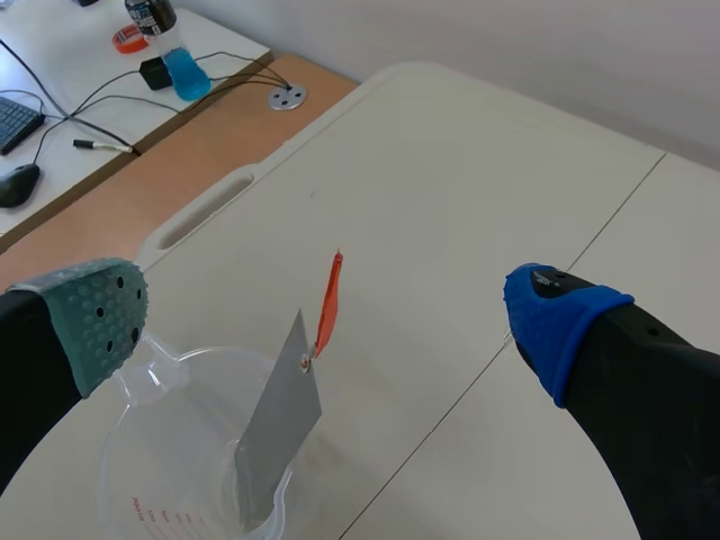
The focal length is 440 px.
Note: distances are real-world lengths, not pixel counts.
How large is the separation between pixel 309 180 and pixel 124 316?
0.30m

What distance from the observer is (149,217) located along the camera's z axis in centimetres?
71.1

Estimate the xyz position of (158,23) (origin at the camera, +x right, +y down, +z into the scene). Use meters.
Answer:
(-0.350, -0.412, 0.731)

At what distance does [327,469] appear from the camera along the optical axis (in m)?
0.26

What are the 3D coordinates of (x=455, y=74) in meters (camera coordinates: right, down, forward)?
(0.088, -0.191, 0.435)

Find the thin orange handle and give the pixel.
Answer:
[329,303]

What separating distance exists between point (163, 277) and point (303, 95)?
22.29 inches

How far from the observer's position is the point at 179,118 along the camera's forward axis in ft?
2.74

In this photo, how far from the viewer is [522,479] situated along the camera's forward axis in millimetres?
245

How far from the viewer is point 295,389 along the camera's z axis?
17.2cm

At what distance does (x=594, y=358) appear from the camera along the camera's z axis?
8.4 centimetres

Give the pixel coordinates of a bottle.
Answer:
[169,51]

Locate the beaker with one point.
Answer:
(169, 451)

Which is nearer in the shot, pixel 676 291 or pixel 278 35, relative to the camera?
pixel 676 291

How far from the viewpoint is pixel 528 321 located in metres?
0.10

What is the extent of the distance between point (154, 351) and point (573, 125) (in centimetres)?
36.5

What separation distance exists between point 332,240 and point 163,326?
0.14 metres

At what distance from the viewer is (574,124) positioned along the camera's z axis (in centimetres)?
37.7

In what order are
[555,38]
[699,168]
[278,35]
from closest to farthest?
1. [699,168]
2. [555,38]
3. [278,35]

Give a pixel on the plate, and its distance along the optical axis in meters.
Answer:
(275, 425), 0.186 meters

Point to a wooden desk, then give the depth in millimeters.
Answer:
[124, 180], 773 millimeters

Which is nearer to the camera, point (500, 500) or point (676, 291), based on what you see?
point (500, 500)
